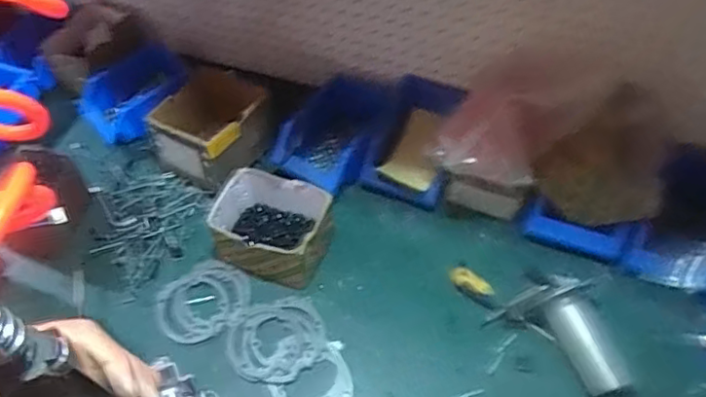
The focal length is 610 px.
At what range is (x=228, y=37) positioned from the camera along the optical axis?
107.1 centimetres

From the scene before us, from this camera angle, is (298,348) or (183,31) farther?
(183,31)

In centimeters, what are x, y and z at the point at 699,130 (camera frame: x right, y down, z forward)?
(42.6, -8.4, 83.7)

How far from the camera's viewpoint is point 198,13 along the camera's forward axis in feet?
3.427

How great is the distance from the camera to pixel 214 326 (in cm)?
80.7

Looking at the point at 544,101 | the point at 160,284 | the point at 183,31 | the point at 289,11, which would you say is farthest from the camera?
the point at 183,31

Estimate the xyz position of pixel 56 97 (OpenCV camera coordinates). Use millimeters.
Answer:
(-557, -189, 1075)

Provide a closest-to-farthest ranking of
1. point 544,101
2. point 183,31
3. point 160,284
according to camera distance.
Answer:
point 544,101 → point 160,284 → point 183,31

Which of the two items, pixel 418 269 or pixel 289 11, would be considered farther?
pixel 289 11

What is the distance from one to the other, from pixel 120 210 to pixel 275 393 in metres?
0.392

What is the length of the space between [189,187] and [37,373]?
0.678 meters

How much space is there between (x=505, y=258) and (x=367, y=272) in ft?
0.619

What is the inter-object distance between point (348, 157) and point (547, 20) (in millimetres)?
312

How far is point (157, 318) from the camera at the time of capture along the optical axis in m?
0.810

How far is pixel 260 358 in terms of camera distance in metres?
0.781

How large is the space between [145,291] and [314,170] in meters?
0.312

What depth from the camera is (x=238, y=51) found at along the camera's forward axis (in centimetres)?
108.9

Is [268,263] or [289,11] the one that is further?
[289,11]

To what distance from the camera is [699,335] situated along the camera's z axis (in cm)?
79.6

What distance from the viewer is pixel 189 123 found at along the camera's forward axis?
3.104 feet

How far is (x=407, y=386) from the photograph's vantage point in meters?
0.770

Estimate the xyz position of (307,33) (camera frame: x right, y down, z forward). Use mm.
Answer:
(-80, -267, 991)

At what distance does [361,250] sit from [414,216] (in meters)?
0.096
